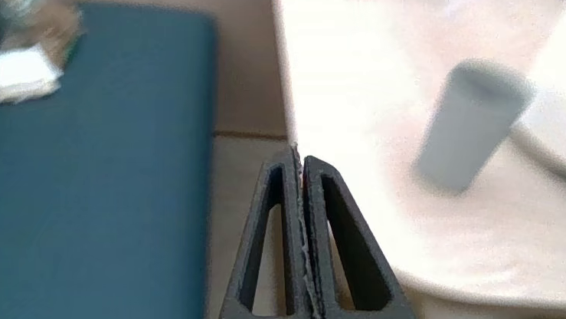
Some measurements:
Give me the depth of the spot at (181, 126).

104.8 cm.

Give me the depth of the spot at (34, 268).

71.6 cm.

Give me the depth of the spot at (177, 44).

131.4 cm.

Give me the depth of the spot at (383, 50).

77.1 cm.

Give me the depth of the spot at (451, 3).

98.8 cm.

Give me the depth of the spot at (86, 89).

109.5 cm.

